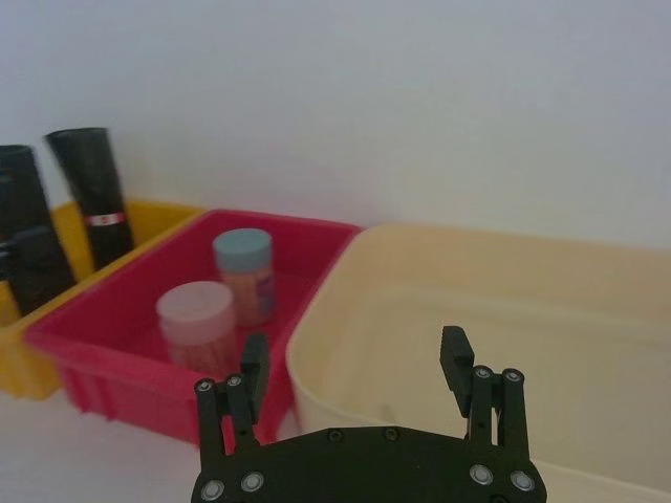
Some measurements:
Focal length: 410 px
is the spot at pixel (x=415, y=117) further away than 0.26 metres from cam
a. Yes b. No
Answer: a
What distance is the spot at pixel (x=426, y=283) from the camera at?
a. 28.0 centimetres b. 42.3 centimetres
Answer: b
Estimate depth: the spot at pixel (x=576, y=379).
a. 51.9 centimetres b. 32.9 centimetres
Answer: b
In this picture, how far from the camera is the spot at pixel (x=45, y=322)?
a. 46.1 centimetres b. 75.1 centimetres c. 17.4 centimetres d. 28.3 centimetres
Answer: d
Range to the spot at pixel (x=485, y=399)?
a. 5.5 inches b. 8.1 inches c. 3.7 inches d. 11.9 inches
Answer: a
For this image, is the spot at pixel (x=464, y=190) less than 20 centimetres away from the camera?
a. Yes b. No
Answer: b
